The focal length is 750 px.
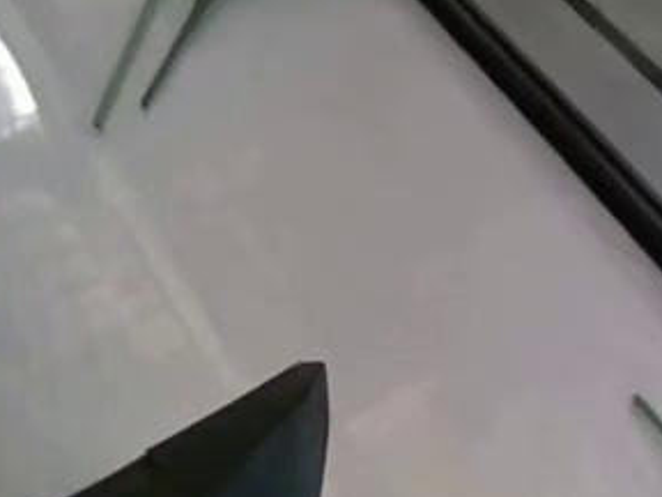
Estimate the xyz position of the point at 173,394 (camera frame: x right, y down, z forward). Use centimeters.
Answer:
(-6.7, 6.4, 33.6)

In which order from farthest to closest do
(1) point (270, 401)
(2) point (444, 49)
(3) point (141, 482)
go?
1. (2) point (444, 49)
2. (1) point (270, 401)
3. (3) point (141, 482)

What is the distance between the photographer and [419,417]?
0.339m

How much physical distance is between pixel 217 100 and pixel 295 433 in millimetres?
374

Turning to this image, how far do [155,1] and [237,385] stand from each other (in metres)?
0.265

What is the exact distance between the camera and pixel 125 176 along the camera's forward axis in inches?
15.90

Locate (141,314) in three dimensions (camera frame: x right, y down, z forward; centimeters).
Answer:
(-8.5, 3.0, 35.8)

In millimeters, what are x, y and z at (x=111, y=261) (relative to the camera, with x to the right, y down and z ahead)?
(-102, 6, 373)

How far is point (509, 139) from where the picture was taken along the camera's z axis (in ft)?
1.485

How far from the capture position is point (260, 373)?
0.345 m

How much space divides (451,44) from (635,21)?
1847mm

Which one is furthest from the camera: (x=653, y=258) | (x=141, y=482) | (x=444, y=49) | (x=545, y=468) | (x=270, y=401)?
(x=444, y=49)

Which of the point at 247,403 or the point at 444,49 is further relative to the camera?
the point at 444,49

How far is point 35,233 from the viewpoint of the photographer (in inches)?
14.92

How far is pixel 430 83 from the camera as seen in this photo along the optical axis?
18.65 inches

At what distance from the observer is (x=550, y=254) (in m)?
0.404

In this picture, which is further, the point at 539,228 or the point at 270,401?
the point at 539,228

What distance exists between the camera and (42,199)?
0.391m

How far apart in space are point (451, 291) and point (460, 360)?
0.040 m

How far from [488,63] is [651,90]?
1.658 metres

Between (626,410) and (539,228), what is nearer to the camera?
(626,410)

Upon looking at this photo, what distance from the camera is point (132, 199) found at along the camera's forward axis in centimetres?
39.7

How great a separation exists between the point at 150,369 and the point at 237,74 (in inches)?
7.65
